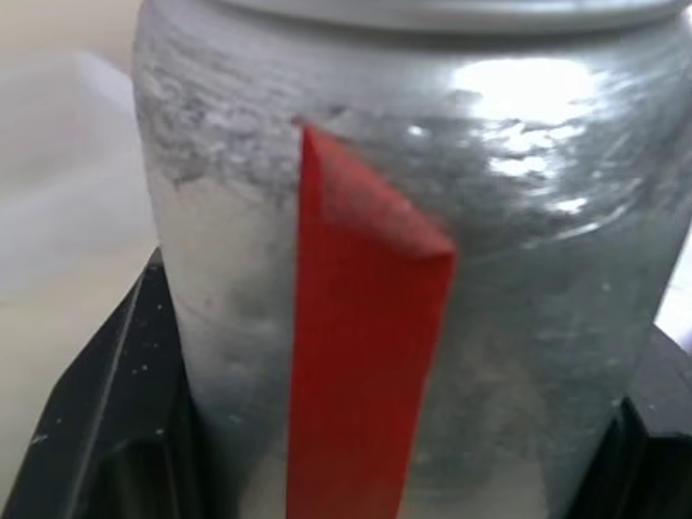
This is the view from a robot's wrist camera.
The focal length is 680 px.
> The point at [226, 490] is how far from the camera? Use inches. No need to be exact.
The camera is 3 in from the point at [226, 490].
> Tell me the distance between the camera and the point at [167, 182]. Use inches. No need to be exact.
It's about 2 in away.
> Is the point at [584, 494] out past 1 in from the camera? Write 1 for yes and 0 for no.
1
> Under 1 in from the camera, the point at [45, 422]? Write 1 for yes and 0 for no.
0
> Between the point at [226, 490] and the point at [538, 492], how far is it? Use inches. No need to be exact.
That's roughly 1 in.
